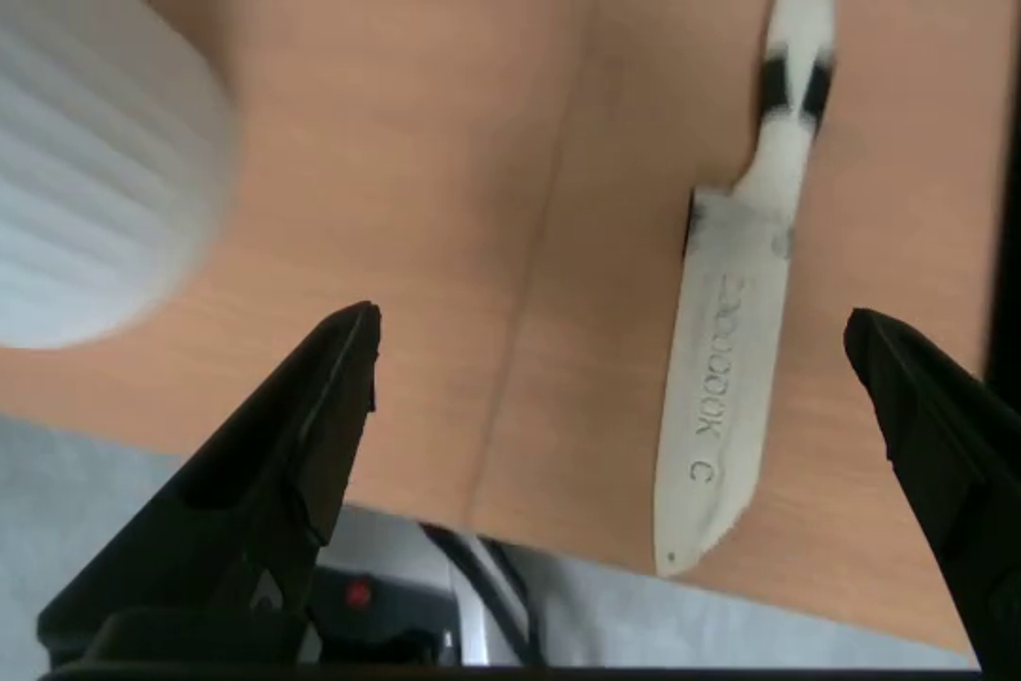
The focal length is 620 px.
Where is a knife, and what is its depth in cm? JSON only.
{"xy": [738, 360], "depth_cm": 26.7}
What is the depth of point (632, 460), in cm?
27.2
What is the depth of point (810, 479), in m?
0.271
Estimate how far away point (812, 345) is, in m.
0.280
